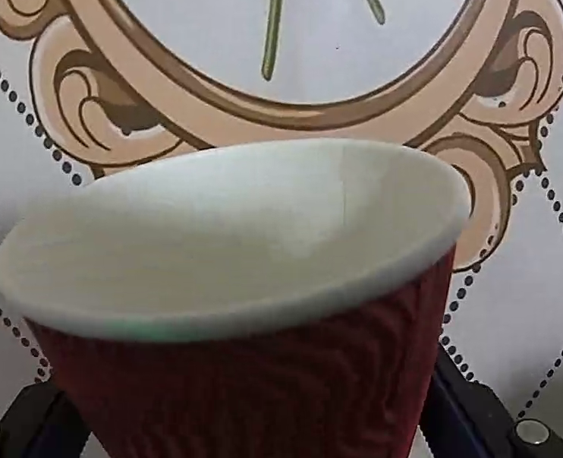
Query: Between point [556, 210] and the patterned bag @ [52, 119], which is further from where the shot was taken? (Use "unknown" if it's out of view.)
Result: unknown
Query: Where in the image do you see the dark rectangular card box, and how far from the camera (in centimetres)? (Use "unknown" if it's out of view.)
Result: unknown
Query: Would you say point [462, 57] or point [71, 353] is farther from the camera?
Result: Point [462, 57]
